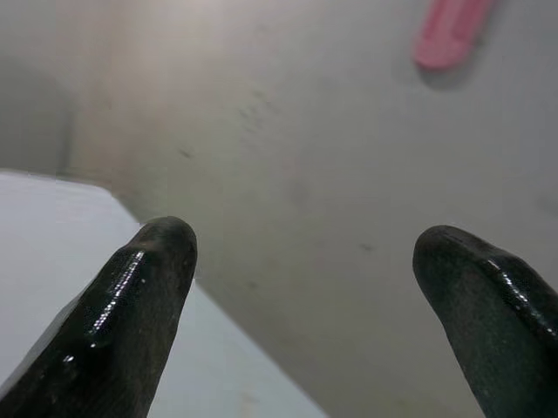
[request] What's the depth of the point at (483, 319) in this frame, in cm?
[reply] 7.3
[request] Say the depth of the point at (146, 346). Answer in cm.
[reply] 6.9
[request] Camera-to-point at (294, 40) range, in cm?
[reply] 81.0
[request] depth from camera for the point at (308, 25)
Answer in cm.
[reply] 79.3
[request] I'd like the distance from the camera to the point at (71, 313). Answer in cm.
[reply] 6.1
